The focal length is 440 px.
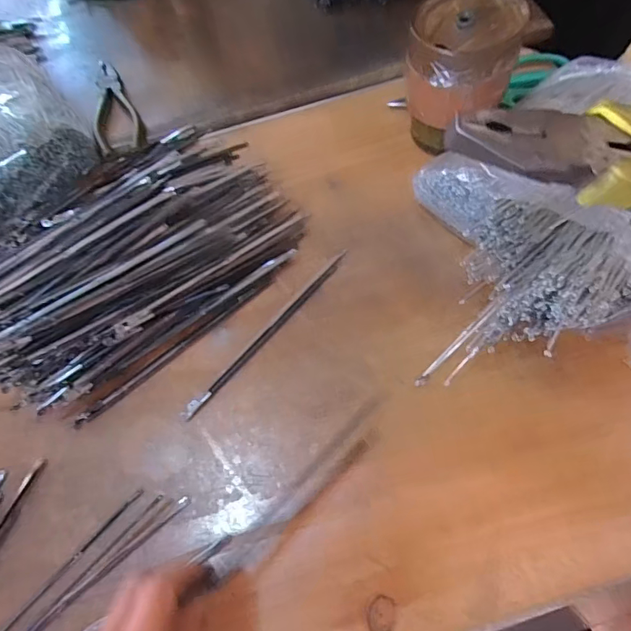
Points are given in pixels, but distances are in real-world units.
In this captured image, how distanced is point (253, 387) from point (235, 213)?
14.8cm

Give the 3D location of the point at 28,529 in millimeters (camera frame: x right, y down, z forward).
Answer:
(-198, 147, 304)

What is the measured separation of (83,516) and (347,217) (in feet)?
1.026

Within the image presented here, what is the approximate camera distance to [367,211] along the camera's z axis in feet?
1.317

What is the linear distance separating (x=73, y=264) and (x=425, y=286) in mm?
272

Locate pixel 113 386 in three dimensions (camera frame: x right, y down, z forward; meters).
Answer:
(-0.157, 0.056, 0.343)

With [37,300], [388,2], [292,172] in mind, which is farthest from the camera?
[388,2]

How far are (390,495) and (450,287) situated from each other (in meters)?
0.160

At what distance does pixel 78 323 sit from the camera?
0.322 metres

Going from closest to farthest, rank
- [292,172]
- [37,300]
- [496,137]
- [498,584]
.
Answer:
1. [496,137]
2. [498,584]
3. [37,300]
4. [292,172]

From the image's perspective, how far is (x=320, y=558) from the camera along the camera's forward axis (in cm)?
27.9

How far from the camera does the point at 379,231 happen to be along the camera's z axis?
0.387 metres

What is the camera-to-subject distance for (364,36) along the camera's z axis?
49.9 centimetres

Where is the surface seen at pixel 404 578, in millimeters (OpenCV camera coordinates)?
(55, 162, 272)

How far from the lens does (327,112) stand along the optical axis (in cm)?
47.3

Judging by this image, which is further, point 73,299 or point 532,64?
point 532,64

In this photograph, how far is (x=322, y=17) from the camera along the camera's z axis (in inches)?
20.67

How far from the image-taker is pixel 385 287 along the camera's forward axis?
0.357 metres

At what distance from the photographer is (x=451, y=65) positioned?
335mm

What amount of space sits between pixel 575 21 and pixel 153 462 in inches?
32.36

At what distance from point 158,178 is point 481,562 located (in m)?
0.355

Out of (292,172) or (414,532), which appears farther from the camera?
(292,172)

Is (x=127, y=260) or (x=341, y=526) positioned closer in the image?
(x=341, y=526)
